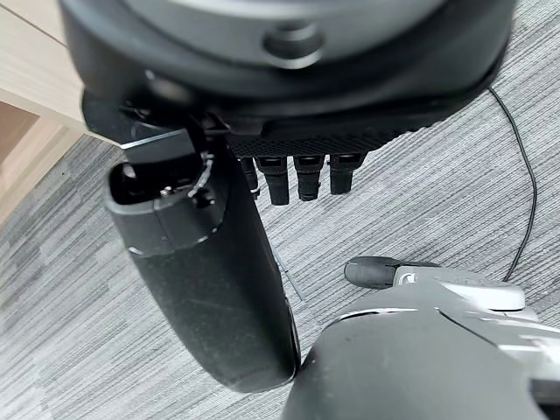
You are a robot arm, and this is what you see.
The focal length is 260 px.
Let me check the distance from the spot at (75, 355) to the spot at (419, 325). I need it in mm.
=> Around 1090 millimeters.
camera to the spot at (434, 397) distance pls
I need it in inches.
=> Around 2.9 inches.
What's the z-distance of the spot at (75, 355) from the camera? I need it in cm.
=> Around 84.7 centimeters.
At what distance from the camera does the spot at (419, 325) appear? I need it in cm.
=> Around 11.8 centimeters.
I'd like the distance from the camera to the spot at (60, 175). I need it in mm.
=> Around 944 millimeters.
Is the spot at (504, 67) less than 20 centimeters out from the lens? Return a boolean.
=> False
